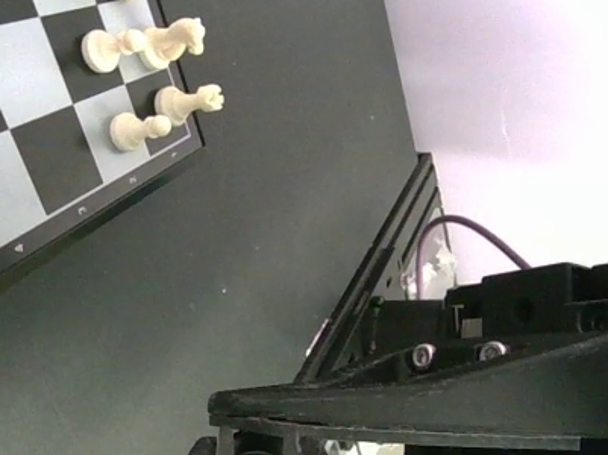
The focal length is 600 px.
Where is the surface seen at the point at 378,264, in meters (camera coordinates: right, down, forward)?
(0.065, 0.033, 0.532)

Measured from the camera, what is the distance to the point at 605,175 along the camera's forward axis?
2.271 ft

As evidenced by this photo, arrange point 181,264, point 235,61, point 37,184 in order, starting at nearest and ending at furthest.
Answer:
point 37,184, point 181,264, point 235,61

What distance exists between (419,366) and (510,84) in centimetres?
58.9

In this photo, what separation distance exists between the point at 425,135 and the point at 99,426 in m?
0.582

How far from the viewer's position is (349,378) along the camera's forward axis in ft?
0.466

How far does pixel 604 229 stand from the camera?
2.376 feet

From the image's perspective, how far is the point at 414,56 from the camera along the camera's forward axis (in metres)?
0.691

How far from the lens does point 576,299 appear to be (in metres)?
0.157

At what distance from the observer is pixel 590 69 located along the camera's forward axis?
2.111ft

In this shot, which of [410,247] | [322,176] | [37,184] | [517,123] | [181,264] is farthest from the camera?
[517,123]

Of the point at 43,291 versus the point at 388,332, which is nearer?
the point at 43,291

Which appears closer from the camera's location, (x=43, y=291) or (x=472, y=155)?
(x=43, y=291)

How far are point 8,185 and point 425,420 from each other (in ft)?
0.503

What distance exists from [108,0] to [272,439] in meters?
0.202

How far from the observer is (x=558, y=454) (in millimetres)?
133

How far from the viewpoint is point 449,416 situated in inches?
4.18

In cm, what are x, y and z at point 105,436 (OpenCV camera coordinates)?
(-8.2, 8.6, 23.5)

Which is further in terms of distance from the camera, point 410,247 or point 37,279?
point 410,247

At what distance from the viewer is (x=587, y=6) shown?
2.026ft

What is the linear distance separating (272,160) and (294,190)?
33mm

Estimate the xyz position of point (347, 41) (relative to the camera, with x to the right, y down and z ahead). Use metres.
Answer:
(0.036, -0.158, 0.521)

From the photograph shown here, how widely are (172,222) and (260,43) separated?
0.500 feet
